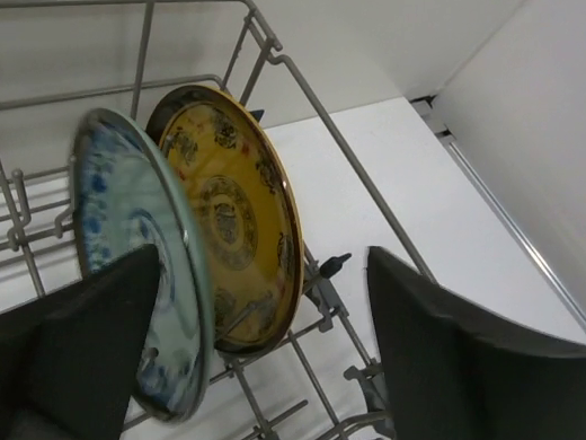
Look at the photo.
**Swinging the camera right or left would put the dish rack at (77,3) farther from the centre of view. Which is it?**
right

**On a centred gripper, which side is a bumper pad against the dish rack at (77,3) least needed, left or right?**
right

